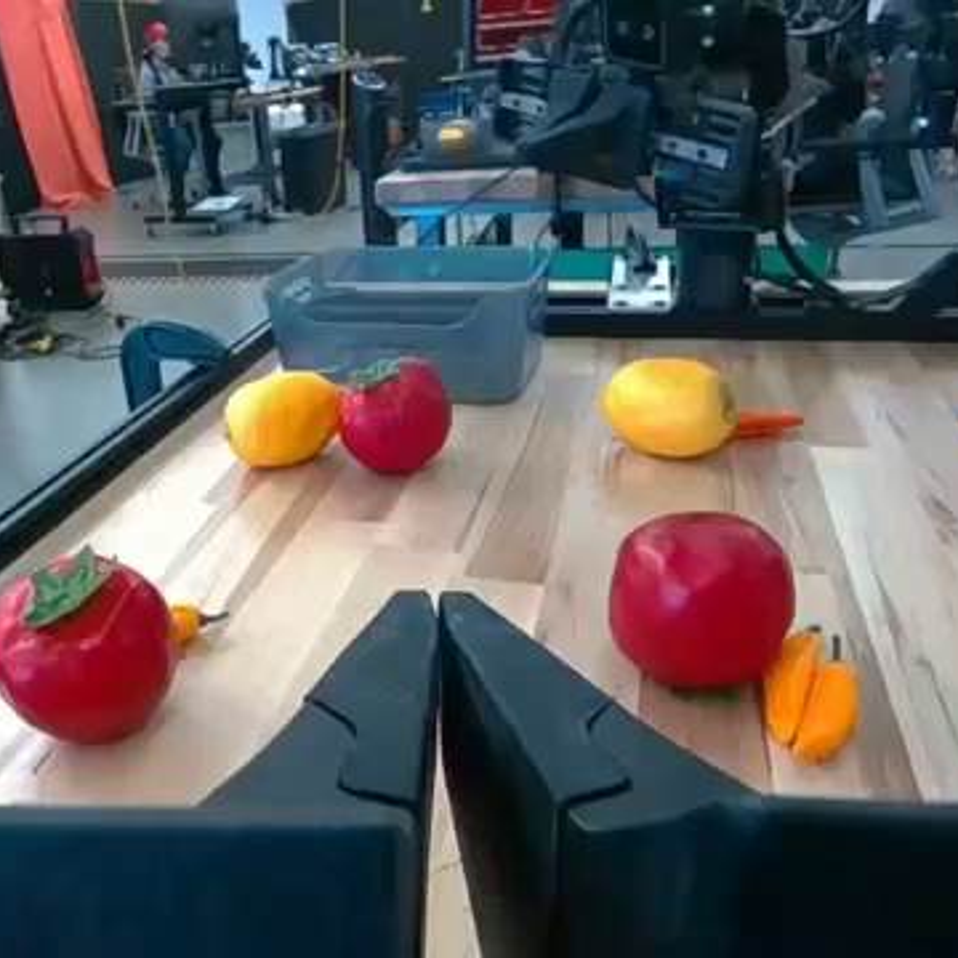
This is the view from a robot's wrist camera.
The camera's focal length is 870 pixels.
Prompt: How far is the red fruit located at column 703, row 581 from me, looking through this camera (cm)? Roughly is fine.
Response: 30cm

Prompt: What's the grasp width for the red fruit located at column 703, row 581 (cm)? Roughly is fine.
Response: 6cm

